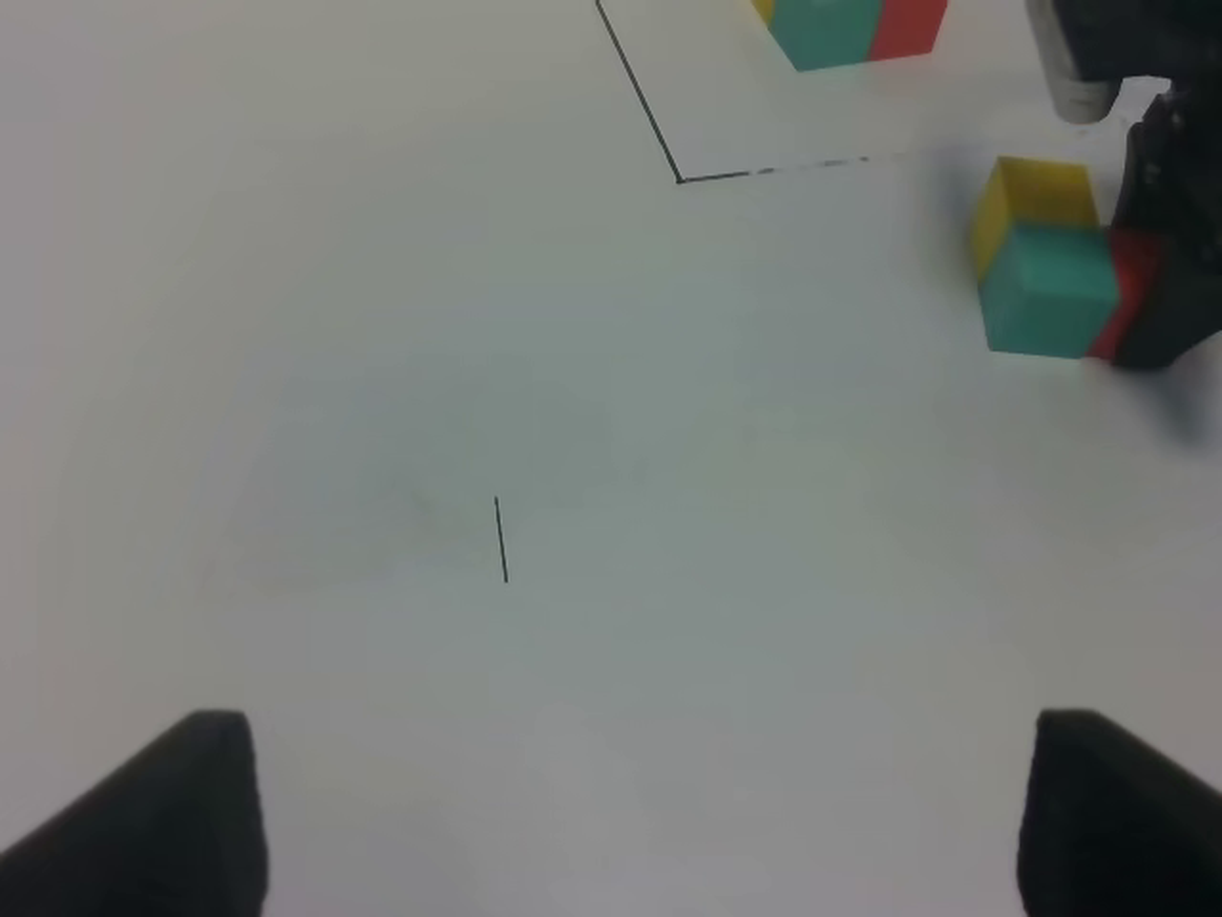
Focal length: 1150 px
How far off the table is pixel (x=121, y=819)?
Its height is 26 cm.
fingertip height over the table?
The drop is 24 cm.
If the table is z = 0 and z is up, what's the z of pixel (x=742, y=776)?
Its height is 0 cm.
